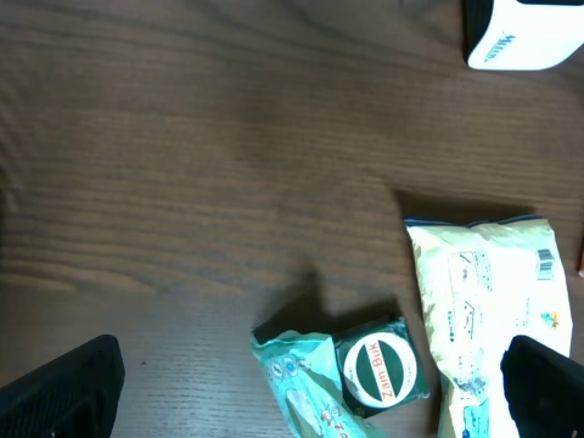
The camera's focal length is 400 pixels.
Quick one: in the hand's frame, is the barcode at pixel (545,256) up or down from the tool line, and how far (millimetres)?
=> down: 82 mm
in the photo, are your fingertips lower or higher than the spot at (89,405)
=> higher
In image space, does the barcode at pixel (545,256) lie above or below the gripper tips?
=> above
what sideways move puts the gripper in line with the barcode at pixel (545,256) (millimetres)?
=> right: 177 mm
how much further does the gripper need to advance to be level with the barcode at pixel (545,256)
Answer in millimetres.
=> 182 mm
